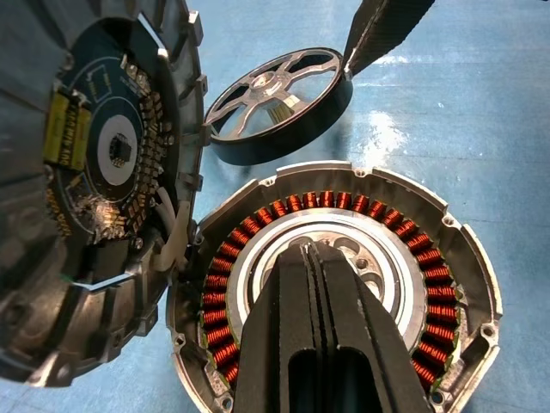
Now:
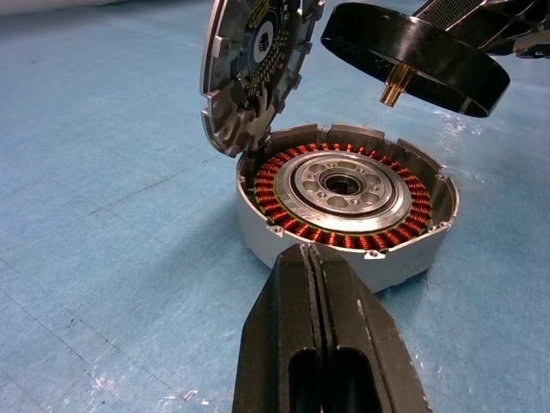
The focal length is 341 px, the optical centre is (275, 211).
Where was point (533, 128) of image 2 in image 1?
[515, 39]
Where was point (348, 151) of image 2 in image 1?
[312, 208]
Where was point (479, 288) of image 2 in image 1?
[540, 349]
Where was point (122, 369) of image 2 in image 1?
out of view
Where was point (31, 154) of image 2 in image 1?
out of view
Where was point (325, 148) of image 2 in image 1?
[279, 212]
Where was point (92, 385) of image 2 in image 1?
out of view
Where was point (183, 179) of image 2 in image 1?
hidden
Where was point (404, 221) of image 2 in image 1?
[424, 324]
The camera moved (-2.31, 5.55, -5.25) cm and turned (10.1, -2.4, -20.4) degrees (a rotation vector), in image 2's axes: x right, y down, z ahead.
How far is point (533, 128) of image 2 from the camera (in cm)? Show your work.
Same point in image 1: (515, 39)
Lens distortion: too large to triangulate
Estimated depth ≈ 26.6 cm
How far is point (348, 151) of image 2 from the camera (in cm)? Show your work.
Same point in image 1: (312, 208)
Lens distortion: small
Without the rotation = (312, 208) rotated by (-10.1, 2.4, 20.4) degrees = (315, 284)
Disparity in y = 284 - 151 = 133 px
Pixels from centre = 284 - 211 = 73 px
Depth = (focal length · move down - pixels from centre · move ahead) / disparity = (341 · 5.55 - 73 · (-5.25)) / 133 = (1892.55 - (-383.25)) / 133 = 2275.8 / 133 = 17.1 cm
